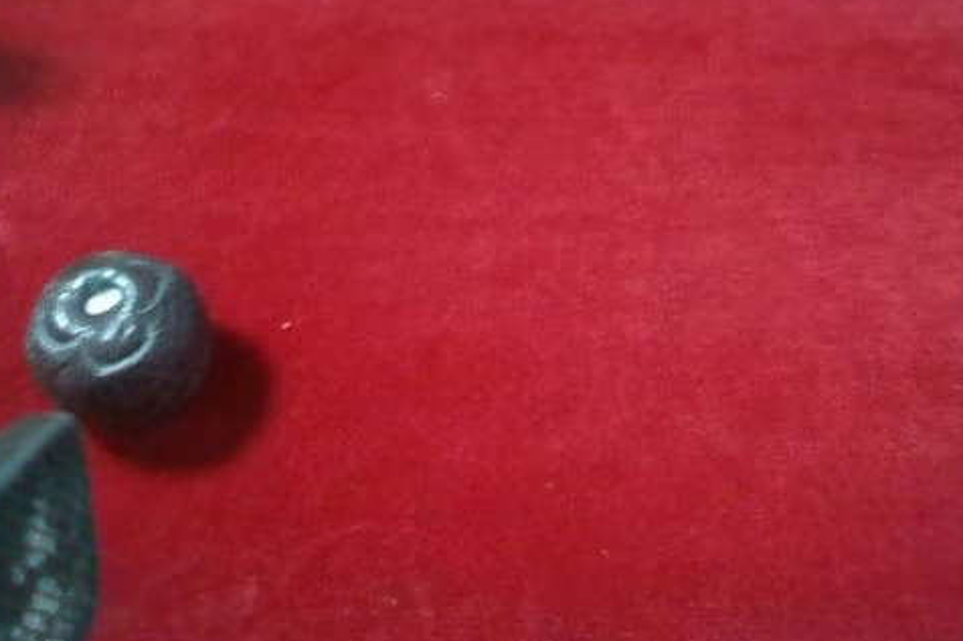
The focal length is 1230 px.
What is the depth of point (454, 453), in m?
0.424
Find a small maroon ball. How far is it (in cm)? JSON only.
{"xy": [118, 334], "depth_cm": 39.8}
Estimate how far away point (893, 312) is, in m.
0.458
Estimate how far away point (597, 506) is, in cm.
41.1
